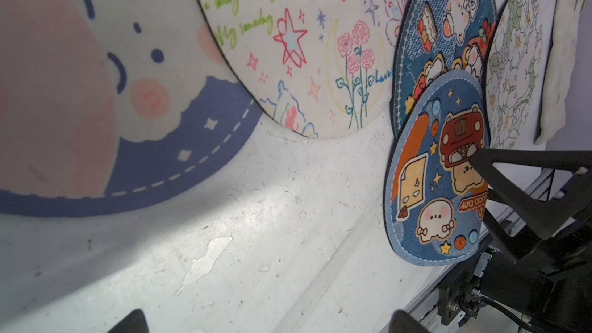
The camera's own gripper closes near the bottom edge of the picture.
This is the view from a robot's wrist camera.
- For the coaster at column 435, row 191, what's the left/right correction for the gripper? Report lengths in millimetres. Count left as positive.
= -165
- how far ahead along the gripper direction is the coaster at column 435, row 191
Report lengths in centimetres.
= 15.6
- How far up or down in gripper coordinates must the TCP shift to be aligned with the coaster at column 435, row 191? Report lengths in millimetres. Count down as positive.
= 28
